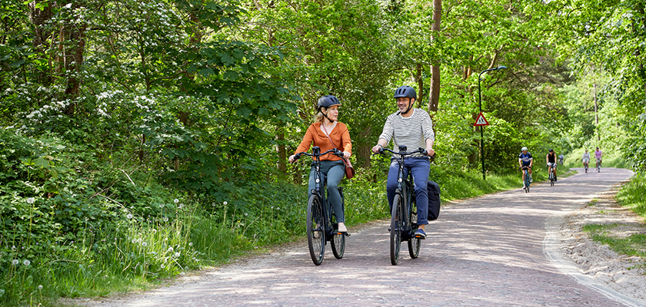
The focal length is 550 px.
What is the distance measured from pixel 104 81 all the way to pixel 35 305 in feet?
17.6

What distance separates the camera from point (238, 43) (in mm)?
9211

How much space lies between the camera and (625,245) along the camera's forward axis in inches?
331

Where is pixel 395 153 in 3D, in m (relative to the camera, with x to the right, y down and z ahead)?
(0.92, 0.00, 6.94)

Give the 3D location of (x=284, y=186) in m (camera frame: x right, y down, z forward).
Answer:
(-0.82, 0.72, 11.88)

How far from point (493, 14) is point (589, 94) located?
4872 cm

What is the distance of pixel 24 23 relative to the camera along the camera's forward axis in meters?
9.16

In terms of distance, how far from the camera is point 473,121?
102 feet

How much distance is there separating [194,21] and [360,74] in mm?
7940

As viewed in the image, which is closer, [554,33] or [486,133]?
[554,33]

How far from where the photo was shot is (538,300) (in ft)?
16.0

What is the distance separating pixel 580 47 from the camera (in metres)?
16.6

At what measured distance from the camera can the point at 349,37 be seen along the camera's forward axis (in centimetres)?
1723

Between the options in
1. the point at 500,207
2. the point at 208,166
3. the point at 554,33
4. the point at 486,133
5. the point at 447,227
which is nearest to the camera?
the point at 208,166

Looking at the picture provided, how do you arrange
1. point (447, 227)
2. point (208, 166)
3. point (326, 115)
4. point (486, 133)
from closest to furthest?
point (326, 115)
point (208, 166)
point (447, 227)
point (486, 133)

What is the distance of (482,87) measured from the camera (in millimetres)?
33094

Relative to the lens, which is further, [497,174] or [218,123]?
[497,174]

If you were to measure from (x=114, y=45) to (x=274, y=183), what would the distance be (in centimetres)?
430

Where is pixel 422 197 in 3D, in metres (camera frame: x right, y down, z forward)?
(1.29, 0.57, 7.08)

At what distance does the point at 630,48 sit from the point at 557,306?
29.7 ft

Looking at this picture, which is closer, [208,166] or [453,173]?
[208,166]

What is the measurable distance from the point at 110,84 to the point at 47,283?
4.67 metres

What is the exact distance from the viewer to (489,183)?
26.0 meters
